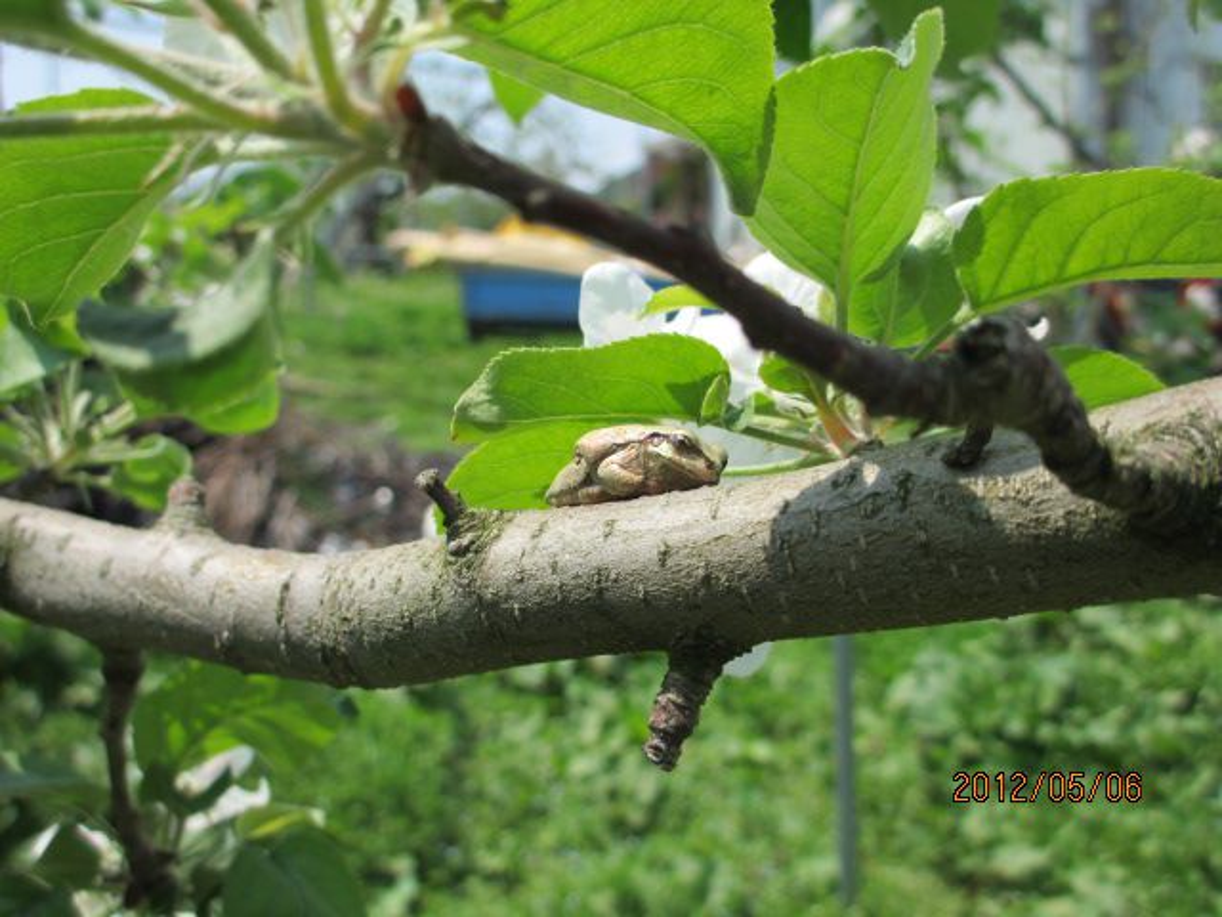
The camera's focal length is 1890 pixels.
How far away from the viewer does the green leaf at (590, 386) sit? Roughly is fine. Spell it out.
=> three hundred fifty-three millimetres
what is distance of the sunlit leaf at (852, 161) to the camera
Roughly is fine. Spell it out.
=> three hundred forty-six millimetres
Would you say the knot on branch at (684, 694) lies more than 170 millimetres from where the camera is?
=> yes
